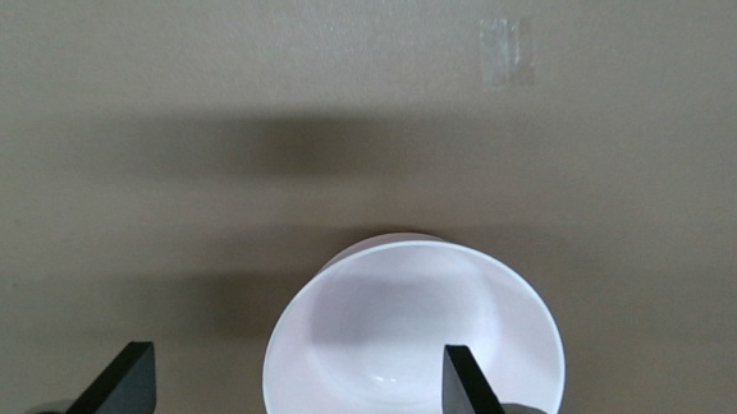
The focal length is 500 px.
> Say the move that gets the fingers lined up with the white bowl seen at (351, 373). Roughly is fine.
Right: 2cm, then down: 4cm
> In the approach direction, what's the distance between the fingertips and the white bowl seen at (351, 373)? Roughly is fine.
Roughly 6cm
